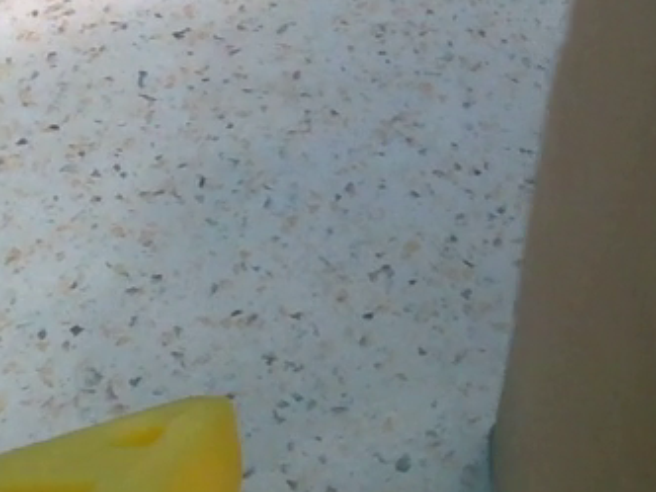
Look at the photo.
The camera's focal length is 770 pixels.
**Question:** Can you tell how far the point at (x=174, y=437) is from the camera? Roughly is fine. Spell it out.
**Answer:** eight centimetres

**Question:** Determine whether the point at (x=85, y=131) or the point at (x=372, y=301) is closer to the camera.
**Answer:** the point at (x=372, y=301)

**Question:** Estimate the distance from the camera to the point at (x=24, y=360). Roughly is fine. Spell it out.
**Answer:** eighteen centimetres

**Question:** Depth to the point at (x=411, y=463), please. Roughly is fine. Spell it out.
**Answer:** sixteen centimetres

